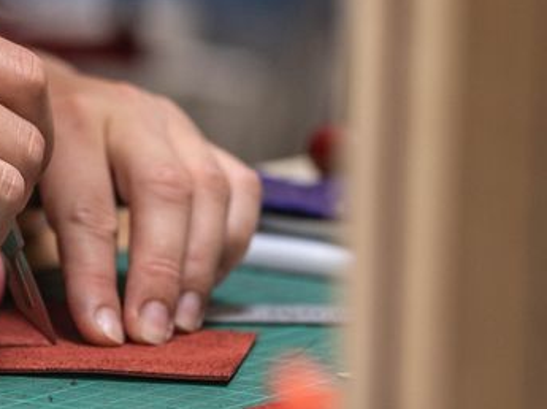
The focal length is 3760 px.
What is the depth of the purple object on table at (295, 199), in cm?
128.2
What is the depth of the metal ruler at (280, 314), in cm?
114.7
